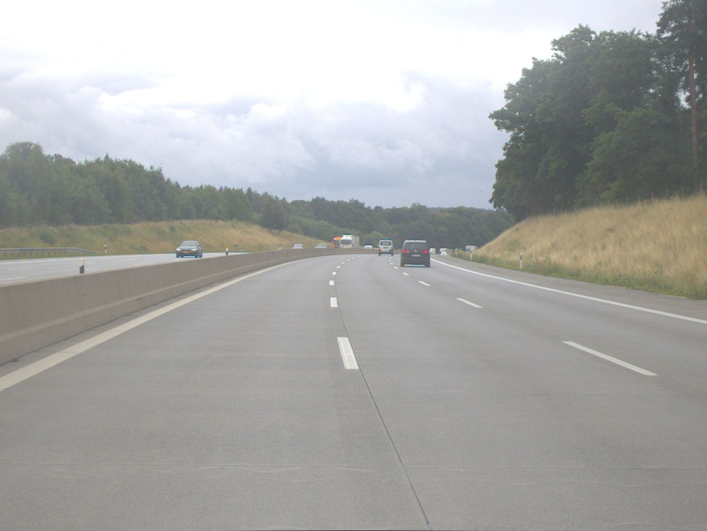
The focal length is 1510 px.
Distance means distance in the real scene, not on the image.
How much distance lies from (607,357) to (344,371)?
13.9 feet

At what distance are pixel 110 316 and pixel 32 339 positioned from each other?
7.08m

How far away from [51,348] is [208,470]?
436 inches

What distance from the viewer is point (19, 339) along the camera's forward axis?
18.5 meters

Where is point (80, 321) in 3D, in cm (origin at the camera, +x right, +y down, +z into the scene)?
(-416, 85, 2305)

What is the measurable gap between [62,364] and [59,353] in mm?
1606

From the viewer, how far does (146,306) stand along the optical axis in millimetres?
31350

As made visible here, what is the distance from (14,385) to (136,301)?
14651mm

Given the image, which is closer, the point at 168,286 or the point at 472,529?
the point at 472,529

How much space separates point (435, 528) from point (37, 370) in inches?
393

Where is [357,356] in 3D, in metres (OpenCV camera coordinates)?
(0.05, 1.17, 19.70)

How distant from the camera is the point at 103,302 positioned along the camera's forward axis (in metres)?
25.9

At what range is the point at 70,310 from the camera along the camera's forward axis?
22748mm

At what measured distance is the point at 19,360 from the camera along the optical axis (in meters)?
18.3

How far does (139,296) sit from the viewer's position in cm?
3096

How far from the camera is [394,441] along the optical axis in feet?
38.2

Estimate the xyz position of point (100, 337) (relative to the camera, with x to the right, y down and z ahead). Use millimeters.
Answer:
(-3778, 1076, 22632)

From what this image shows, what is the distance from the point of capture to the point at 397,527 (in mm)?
8148

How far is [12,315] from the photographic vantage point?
61.1 feet
